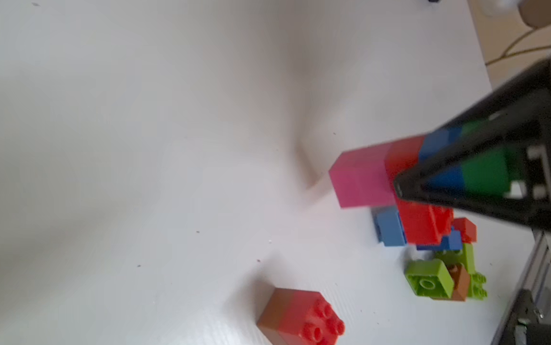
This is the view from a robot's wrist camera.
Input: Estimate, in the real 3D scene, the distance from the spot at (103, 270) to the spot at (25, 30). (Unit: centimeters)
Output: 12.4
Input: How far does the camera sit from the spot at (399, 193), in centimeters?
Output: 23.6
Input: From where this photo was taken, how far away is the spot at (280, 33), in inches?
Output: 11.7
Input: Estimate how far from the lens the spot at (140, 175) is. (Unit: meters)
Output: 0.177
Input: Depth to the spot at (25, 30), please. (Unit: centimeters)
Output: 14.8
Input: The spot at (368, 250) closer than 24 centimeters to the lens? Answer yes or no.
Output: No.
